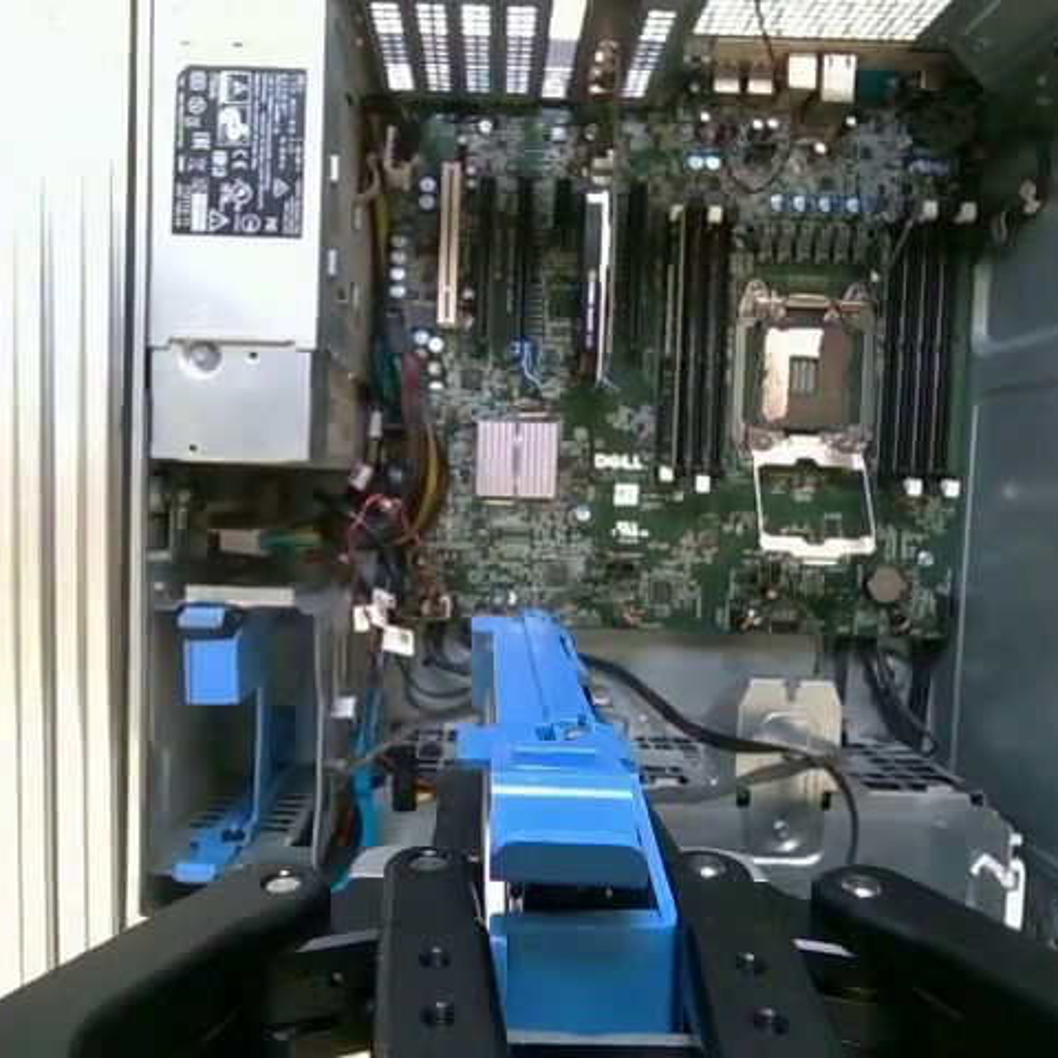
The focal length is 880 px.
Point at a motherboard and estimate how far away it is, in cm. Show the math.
Pixel: (684, 314)
Edge pixels: (677, 627), (682, 101)
Apparent size = sqrt((682 - 677)^2 + (627 - 101)^2) = 526 px
Actual size ≈ 29.1 cm
Distance = focal length * actual size / apparent size = 880 * 29.1 / 526 = 48.7 cm
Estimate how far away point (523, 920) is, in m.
0.107
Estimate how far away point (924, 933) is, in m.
0.101
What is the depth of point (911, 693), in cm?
51.4
